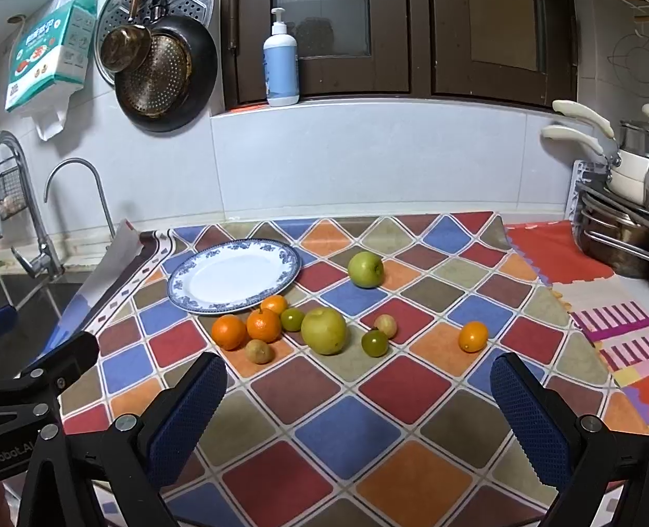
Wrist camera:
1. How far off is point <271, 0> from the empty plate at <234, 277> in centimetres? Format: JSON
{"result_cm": 52.4}
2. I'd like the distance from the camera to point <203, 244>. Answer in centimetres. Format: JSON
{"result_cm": 60.1}
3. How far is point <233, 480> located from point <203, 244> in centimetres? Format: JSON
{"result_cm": 47.1}
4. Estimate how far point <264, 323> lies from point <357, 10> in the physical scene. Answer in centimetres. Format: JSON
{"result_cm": 57.4}
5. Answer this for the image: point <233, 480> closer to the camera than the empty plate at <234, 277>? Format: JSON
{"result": true}
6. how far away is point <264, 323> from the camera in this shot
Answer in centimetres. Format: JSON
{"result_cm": 35.1}
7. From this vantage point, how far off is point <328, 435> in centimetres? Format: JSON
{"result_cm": 25.0}
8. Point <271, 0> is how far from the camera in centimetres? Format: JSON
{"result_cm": 45.8}
